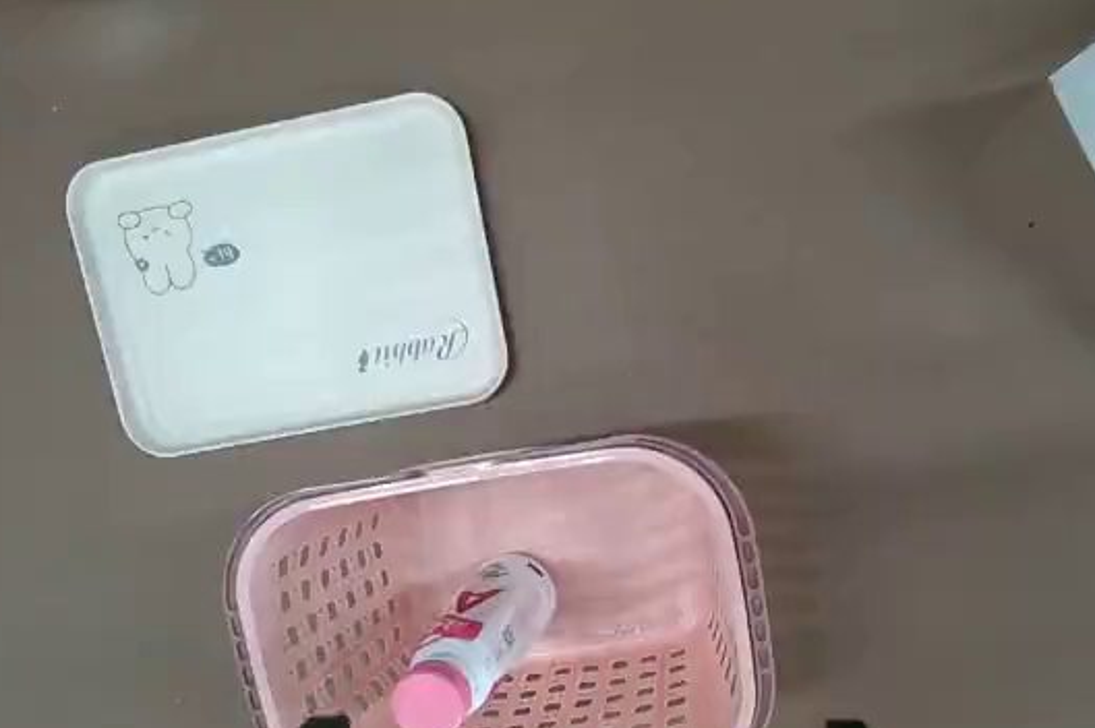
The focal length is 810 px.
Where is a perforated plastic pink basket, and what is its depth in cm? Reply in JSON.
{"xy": [611, 702], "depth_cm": 54.3}
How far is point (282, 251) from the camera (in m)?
0.590
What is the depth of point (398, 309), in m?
0.589
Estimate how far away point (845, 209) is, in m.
0.558
